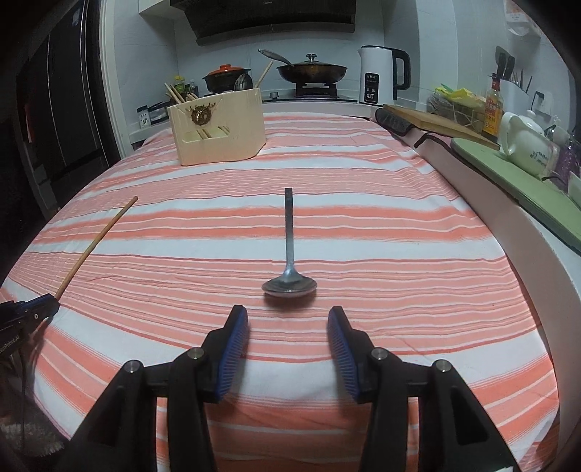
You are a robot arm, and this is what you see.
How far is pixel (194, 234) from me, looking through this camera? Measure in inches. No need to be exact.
About 8 inches from the camera.
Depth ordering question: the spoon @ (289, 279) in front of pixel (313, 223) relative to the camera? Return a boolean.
True
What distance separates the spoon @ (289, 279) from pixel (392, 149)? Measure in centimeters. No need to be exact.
Just about 35 centimeters.
